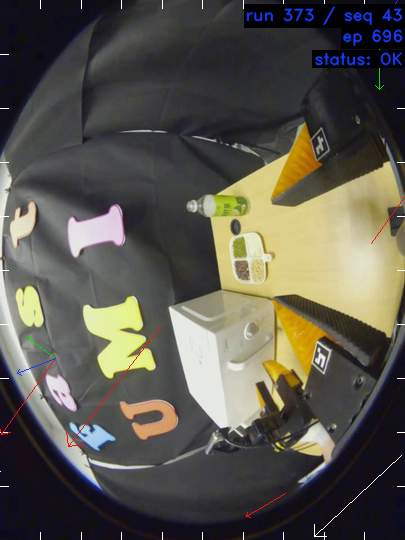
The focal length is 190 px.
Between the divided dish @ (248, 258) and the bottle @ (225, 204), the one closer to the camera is the bottle.
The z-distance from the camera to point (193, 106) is 52.7 cm.
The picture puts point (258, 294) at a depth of 56.1 cm.
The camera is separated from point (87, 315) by 59.6 cm.
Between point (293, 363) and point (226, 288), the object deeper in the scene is point (226, 288).
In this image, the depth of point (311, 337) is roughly 8.0 cm.
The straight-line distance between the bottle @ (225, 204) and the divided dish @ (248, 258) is 19.5 cm.
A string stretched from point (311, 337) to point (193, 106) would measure 86.3 cm.
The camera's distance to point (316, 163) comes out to 6.5 cm.
